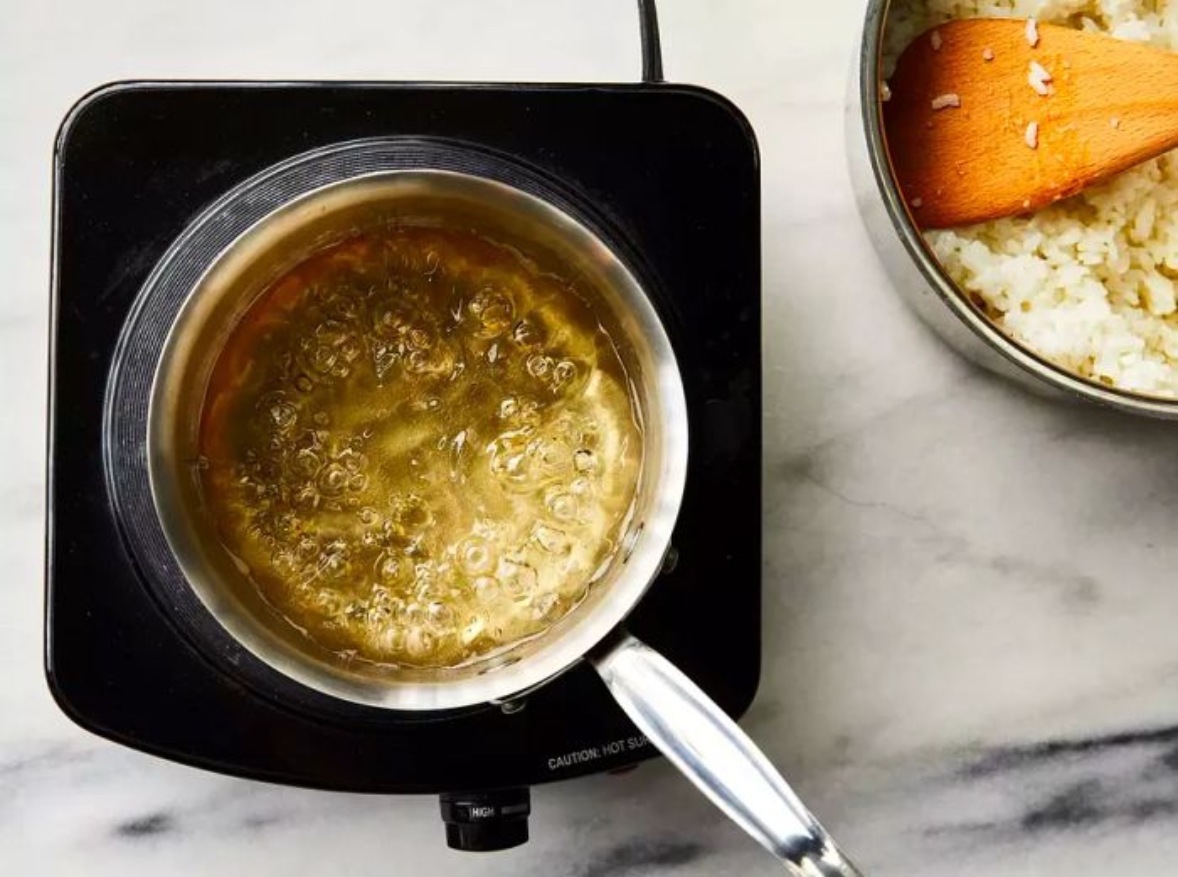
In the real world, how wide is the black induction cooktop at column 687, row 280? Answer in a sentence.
The width across the black induction cooktop at column 687, row 280 works out to 26.5 centimeters.
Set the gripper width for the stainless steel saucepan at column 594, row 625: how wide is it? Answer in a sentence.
The stainless steel saucepan at column 594, row 625 measures 16.5 centimeters across.
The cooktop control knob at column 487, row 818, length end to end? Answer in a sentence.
The physical length of the cooktop control knob at column 487, row 818 comes to roughly 3.0 centimeters.
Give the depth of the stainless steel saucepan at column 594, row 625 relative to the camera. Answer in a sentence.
From the viewpoint of this photo, the stainless steel saucepan at column 594, row 625 is 60.5 centimeters away.
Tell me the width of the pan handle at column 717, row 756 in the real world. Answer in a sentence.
A gripper closing on the pan handle at column 717, row 756 needs an opening of about 2.0 centimeters.
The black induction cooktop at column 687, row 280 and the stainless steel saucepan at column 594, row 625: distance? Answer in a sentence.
The black induction cooktop at column 687, row 280 and the stainless steel saucepan at column 594, row 625 sit about 13.3 centimeters from each other.
